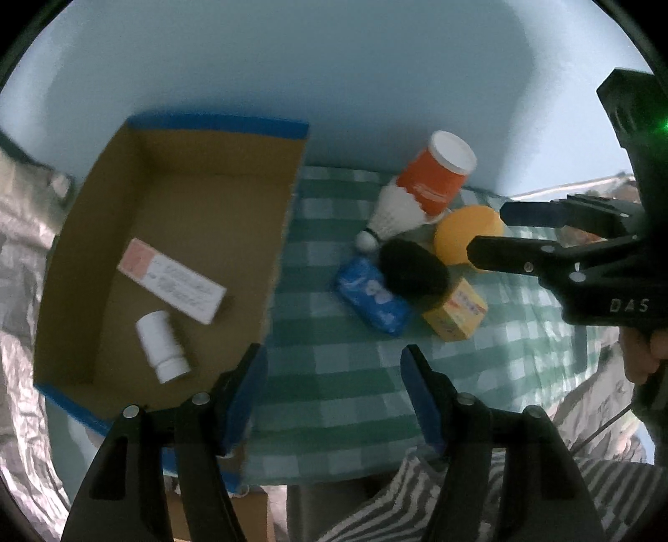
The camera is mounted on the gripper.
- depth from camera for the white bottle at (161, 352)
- 19.5 centimetres
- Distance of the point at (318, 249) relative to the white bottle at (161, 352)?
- 19.9 centimetres
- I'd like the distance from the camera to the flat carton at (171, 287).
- 21.9 centimetres
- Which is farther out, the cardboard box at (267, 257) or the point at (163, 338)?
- the cardboard box at (267, 257)
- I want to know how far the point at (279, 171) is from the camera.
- 27.7 centimetres
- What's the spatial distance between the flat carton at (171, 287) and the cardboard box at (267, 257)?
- 10.8 centimetres
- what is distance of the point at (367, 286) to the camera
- 26.3 centimetres
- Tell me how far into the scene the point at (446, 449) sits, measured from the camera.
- 5.8 centimetres
